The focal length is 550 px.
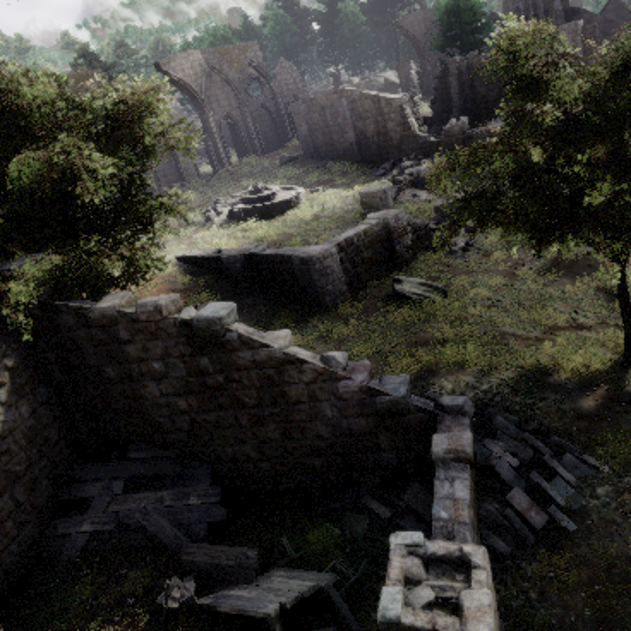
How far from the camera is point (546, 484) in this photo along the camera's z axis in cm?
1148

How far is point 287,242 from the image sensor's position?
2752cm

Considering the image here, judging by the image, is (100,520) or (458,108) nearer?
(100,520)

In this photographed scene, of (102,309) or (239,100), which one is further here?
(239,100)

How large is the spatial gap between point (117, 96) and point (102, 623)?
38.3 ft

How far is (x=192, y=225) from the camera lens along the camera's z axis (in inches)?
1366

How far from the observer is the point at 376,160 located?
4247cm

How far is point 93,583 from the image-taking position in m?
11.7

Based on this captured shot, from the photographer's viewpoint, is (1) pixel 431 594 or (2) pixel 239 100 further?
(2) pixel 239 100

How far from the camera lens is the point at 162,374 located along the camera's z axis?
1284cm

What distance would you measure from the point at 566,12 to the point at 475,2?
7885 millimetres

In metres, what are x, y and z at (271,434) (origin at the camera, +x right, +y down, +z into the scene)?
(-0.95, 2.68, 12.75)

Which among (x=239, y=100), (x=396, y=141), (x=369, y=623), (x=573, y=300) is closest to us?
(x=369, y=623)

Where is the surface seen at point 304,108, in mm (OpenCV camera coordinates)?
(-814, -17323, 45255)

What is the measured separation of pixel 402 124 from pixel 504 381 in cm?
2879

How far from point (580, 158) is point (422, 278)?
1268 cm

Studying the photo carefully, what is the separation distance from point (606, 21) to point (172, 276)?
171 ft

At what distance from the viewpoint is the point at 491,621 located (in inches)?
265

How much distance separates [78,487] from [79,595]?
104 inches

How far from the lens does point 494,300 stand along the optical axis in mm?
20486

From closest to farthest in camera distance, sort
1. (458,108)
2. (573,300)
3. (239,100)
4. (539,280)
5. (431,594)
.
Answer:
(431,594) → (573,300) → (539,280) → (458,108) → (239,100)

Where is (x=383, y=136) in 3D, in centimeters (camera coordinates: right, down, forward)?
(525, -1376, 4101)

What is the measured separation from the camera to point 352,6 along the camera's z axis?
254ft
